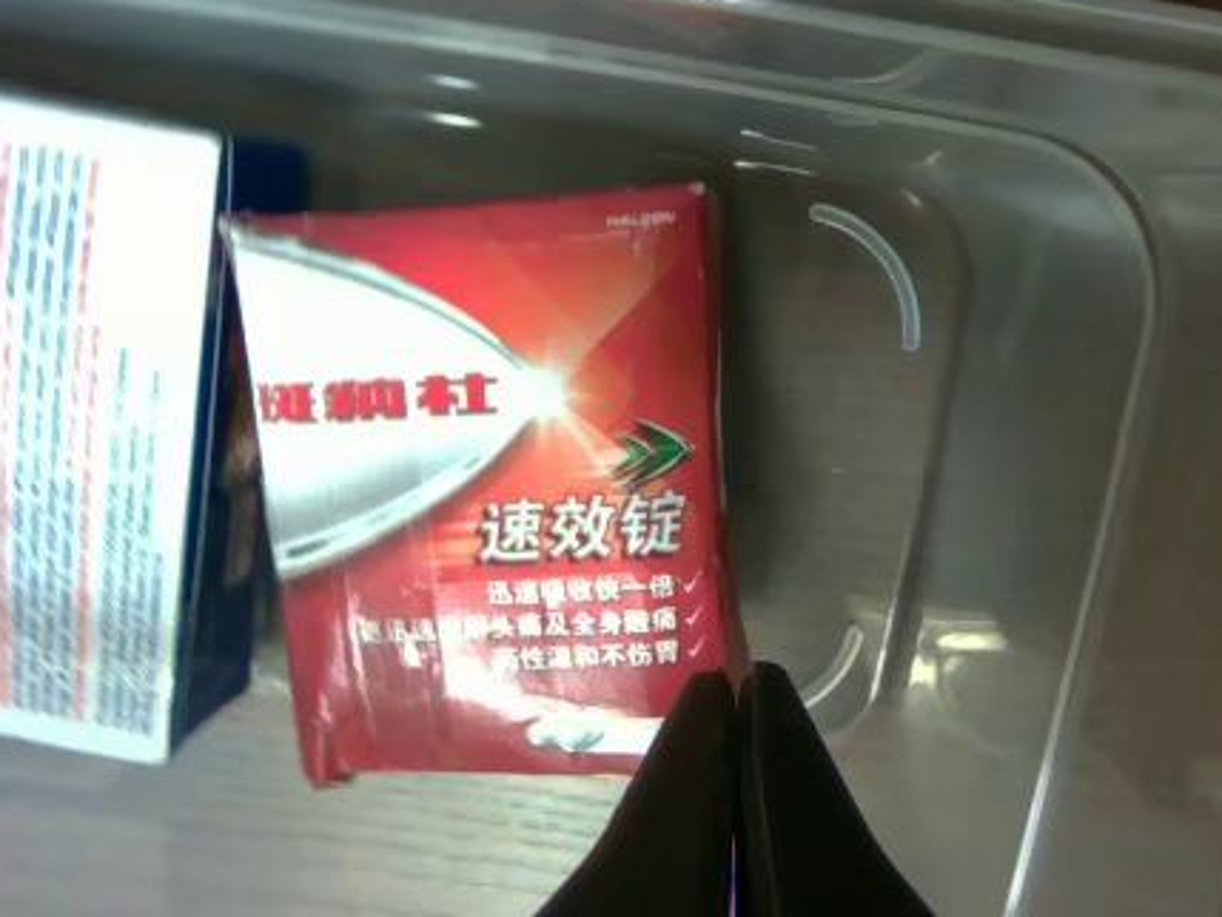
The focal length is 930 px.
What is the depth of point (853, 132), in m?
0.16
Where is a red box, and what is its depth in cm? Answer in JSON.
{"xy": [485, 334], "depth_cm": 12.9}
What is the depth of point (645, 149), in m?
0.16
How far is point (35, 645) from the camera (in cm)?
14.5
